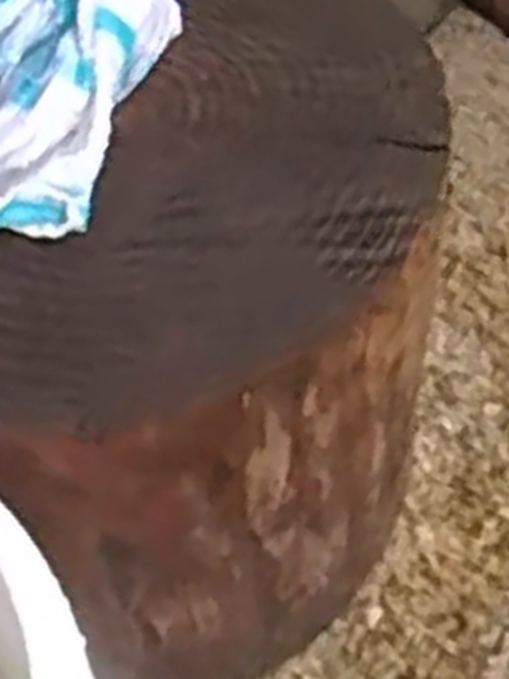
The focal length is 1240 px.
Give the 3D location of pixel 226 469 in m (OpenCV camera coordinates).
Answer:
(-0.009, 0.045, 0.453)

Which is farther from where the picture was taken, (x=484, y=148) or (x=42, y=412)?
(x=484, y=148)

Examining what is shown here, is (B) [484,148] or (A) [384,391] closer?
(A) [384,391]

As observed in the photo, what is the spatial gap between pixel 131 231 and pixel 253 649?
23.7cm

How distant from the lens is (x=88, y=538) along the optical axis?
1.540 ft

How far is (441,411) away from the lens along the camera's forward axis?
694mm

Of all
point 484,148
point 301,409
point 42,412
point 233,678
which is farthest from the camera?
point 484,148

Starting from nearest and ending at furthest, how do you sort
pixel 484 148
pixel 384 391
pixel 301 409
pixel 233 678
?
pixel 301 409 → pixel 384 391 → pixel 233 678 → pixel 484 148

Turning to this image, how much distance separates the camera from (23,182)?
0.448 meters

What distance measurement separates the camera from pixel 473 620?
2.075 ft

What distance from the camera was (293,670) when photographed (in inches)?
24.57

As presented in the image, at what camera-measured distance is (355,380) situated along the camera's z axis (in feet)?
1.522

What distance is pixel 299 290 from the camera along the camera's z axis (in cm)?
43.6

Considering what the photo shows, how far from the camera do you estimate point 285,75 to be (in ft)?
1.643

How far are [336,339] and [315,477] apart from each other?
0.086 meters

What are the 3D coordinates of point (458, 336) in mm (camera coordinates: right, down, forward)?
(118, -2, 717)

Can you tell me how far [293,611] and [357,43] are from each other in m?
0.259

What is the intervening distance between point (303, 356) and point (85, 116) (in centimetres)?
12.2

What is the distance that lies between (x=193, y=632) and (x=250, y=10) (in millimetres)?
265

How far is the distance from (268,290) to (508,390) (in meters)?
0.301

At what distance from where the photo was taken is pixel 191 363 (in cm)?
41.9

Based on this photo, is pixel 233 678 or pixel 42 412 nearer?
pixel 42 412

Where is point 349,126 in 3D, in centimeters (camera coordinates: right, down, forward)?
(3.7, -8.4, 48.2)
